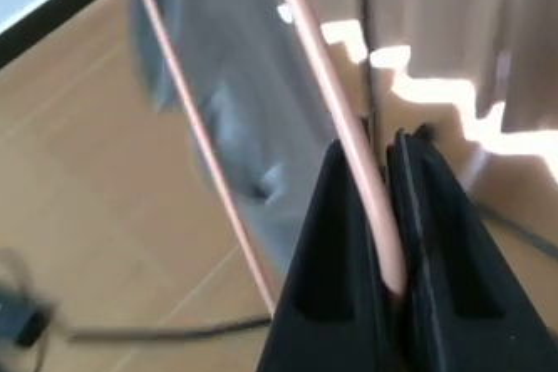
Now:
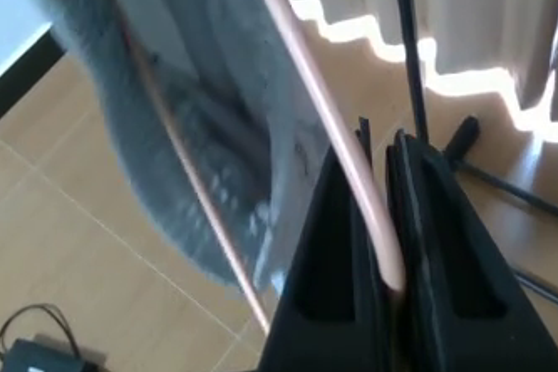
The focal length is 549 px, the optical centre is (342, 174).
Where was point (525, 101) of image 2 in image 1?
[480, 112]
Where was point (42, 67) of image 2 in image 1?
[37, 34]
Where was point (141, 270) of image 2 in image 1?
[104, 229]
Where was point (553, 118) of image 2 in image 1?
[504, 130]
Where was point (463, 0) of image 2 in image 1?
[428, 15]
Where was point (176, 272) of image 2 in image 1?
[137, 234]
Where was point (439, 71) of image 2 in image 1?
[411, 76]
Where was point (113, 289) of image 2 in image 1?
[75, 243]
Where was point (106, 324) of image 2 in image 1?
[64, 275]
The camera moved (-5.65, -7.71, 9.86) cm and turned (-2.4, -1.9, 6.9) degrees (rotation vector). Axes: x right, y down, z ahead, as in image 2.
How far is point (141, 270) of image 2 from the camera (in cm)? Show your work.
Match in image 1: (104, 229)
Lens distortion: small
Corrected for the turn = (104, 229) rotated by (2.4, 1.9, -6.9) degrees = (133, 232)
Shift in y = 232 - 270 = -38 px
Pixels from centre = 232 - 174 = 58 px
Depth = (focal length · move down - pixels from centre · move ahead) / shift = (549 · (-7.71) - 58 · 9.86) / (-38) = (-4232.79 - 571.88) / (-38) = -4804.67 / (-38) = 126.4 cm
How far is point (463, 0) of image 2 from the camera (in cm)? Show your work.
Match in image 1: (428, 15)
Lens distortion: small
Corrected for the turn = (428, 15) rotated by (2.4, 1.9, -6.9) degrees = (426, -22)
Shift in x = 426 - 463 = -37 px
Pixels from centre = 426 - 342 = 84 px
Depth = (focal length · move right - pixels from centre · move ahead) / shift = (549 · (-5.65) - 84 · 9.86) / (-37) = (-3101.85 - 828.24) / (-37) = -3930.09 / (-37) = 106.2 cm
